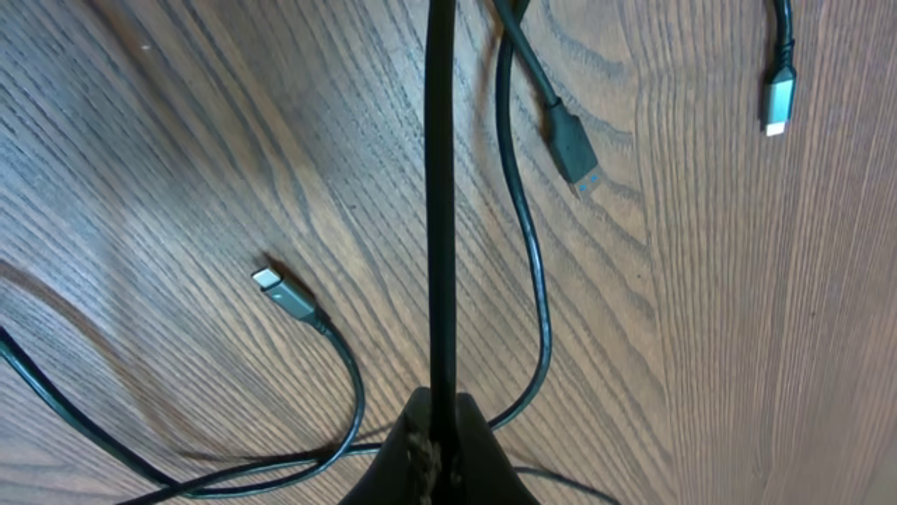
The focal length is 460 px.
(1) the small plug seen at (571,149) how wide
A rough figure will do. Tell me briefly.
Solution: I'd say 16 mm.
